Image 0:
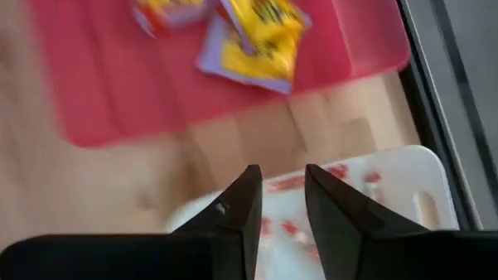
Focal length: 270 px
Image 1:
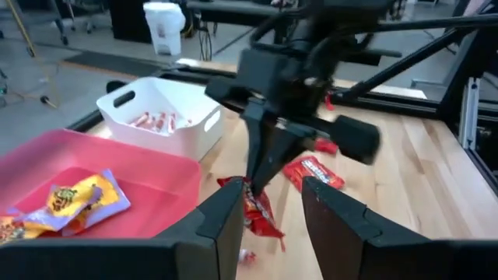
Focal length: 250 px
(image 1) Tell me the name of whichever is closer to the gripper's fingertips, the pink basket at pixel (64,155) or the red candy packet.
the red candy packet
